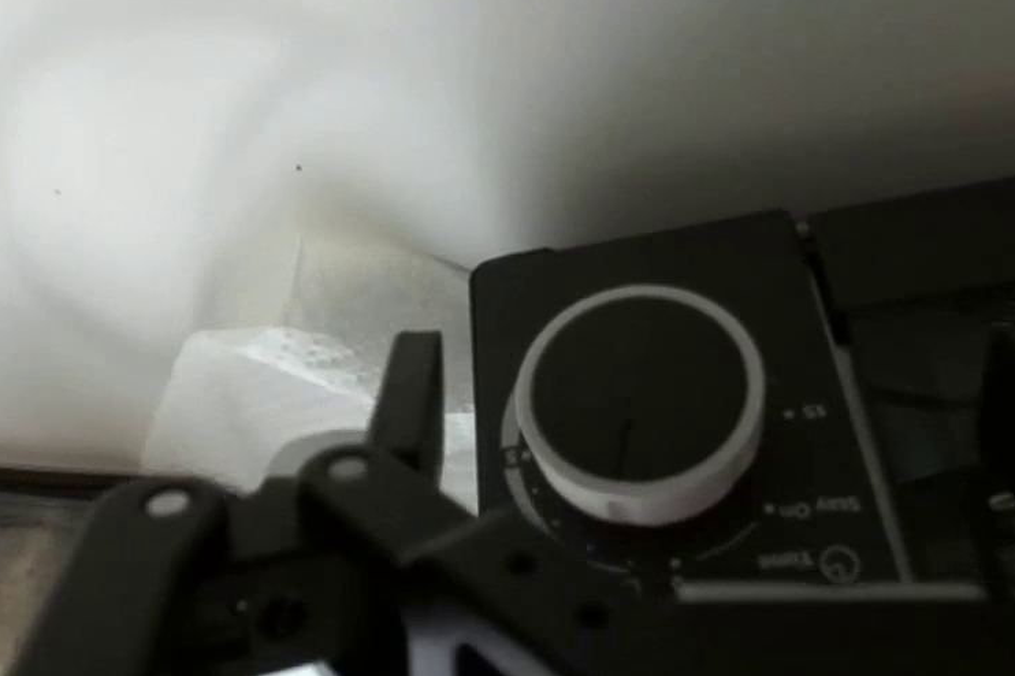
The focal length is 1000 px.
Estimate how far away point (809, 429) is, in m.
0.180
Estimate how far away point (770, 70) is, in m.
0.212
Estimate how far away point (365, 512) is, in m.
0.107
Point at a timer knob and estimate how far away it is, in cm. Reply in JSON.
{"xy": [639, 385], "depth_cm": 17.6}
